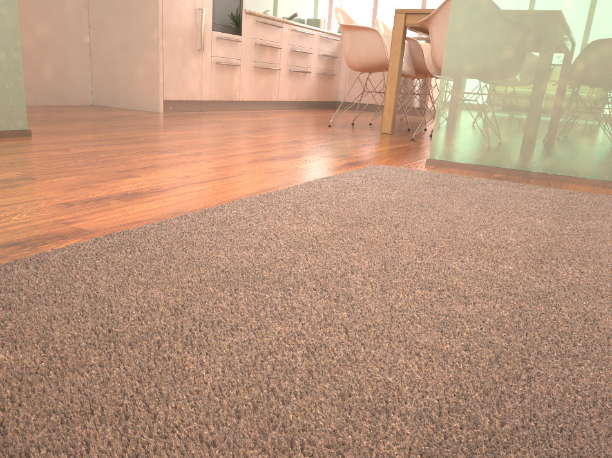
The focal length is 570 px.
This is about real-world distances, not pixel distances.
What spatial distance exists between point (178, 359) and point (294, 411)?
0.15 meters

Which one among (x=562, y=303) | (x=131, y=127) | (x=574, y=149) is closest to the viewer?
(x=562, y=303)

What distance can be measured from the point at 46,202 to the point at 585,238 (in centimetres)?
125

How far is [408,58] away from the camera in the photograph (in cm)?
458

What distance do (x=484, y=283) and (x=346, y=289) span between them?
236mm

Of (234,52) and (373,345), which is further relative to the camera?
(234,52)

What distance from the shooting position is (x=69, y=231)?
112 centimetres

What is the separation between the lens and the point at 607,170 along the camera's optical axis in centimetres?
227

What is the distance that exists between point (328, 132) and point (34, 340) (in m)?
3.40

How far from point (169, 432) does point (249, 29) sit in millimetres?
5439

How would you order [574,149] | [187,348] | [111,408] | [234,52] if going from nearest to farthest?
[111,408] → [187,348] → [574,149] → [234,52]

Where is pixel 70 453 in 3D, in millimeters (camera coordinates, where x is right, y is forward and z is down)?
(-189, 439, 180)

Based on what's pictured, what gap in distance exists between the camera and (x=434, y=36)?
364 cm

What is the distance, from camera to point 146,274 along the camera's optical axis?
0.86 metres

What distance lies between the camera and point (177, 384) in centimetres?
55

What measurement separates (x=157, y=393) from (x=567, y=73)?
2217mm

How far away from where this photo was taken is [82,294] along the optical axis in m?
0.77

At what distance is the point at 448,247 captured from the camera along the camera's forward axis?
1.13 metres

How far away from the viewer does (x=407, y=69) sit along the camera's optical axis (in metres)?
4.49

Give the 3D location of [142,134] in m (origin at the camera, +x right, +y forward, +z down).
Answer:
(-0.84, 2.95, -0.48)

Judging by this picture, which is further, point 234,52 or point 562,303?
point 234,52

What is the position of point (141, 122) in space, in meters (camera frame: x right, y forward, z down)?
(-1.03, 3.59, -0.66)

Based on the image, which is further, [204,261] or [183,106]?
[183,106]
